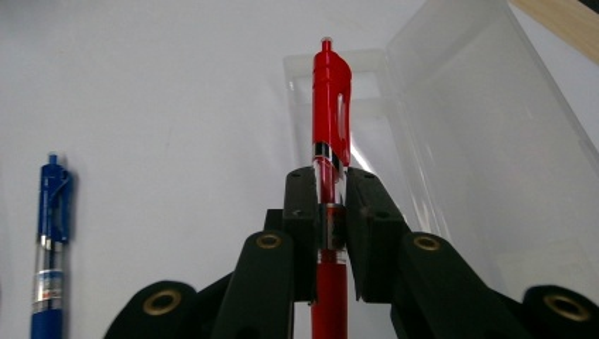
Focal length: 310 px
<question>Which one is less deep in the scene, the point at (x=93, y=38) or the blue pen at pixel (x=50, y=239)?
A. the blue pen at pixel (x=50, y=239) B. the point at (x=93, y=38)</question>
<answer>A</answer>
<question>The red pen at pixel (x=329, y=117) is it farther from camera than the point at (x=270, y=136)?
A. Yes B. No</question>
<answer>B</answer>
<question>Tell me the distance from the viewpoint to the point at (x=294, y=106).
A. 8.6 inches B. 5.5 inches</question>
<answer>A</answer>
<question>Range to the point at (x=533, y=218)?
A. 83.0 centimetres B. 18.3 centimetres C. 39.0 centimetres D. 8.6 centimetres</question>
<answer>B</answer>
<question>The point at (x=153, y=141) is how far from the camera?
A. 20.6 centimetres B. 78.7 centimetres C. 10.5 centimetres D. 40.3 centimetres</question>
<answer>A</answer>
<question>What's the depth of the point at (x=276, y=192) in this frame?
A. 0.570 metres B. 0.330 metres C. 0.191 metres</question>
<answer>C</answer>
